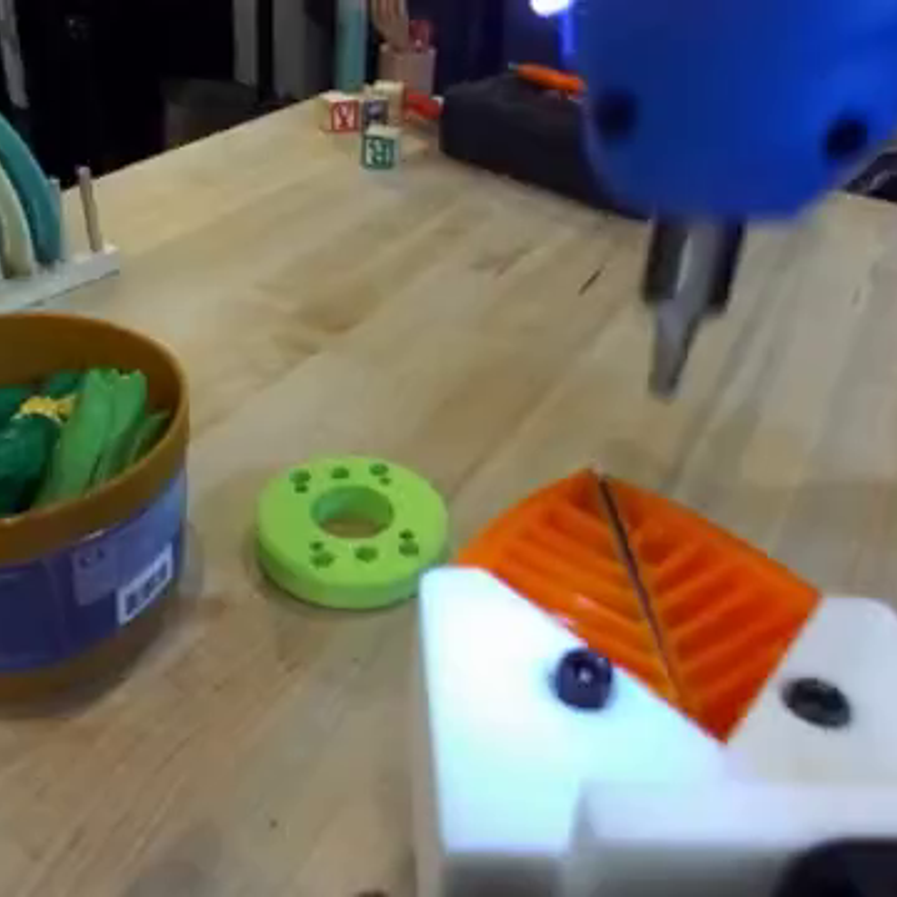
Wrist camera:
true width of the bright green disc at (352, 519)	8.4 cm.
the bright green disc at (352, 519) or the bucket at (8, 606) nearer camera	The bucket.
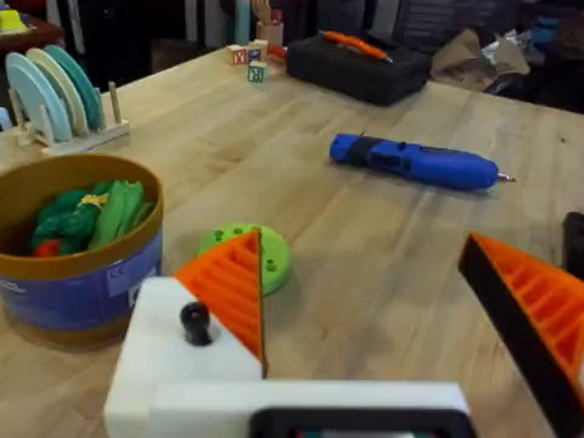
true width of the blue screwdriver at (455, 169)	4.2 cm.
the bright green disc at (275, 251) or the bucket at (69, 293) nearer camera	The bucket.
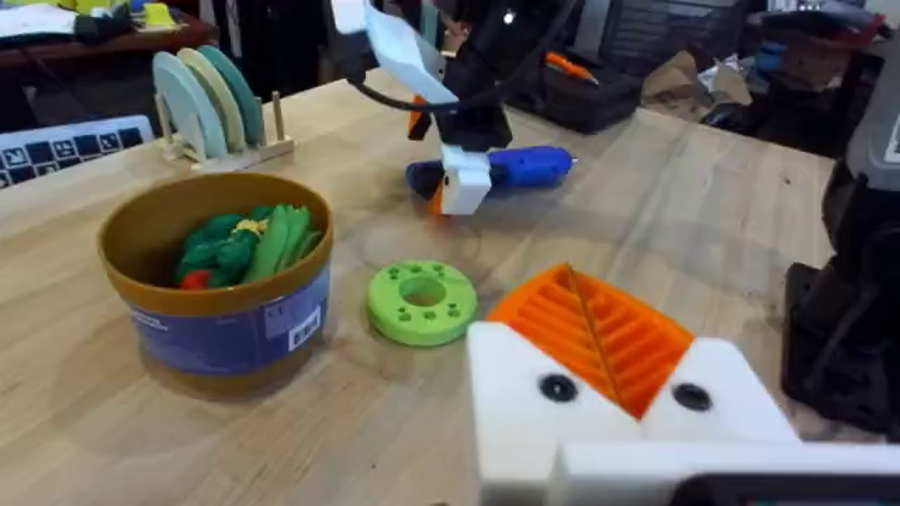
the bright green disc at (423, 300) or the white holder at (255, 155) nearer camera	The bright green disc.
